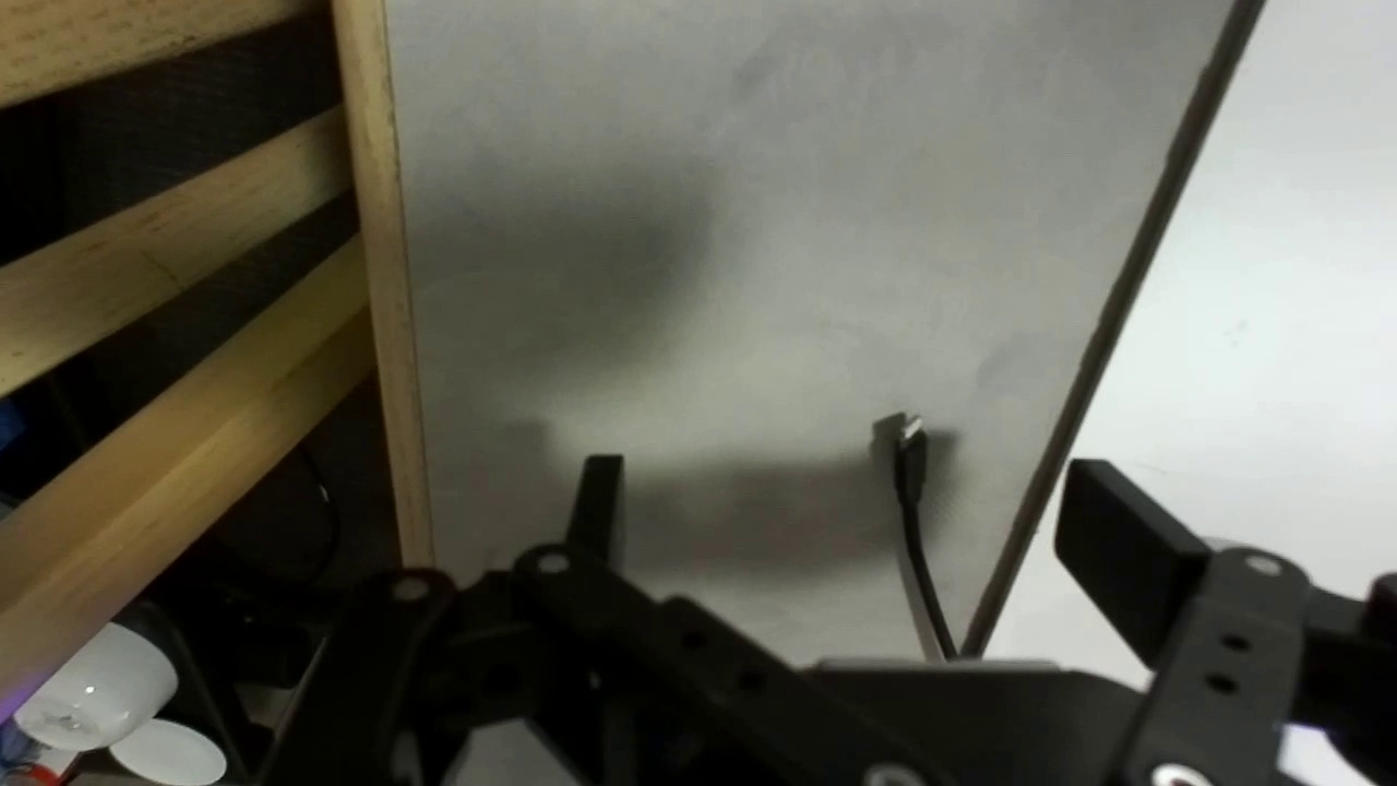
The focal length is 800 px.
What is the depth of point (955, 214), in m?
0.163
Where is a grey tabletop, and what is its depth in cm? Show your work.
Pixel: (807, 328)
Opposite edges: (416, 331), (1091, 331)
Size in the image = 1091 - 416 = 675 px
Actual size ≈ 15.3 cm
Depth = focal length × actual size / size in the image = 800 × 15.3 / 675 = 18.1 cm
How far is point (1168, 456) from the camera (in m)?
0.189
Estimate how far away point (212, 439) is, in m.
0.250
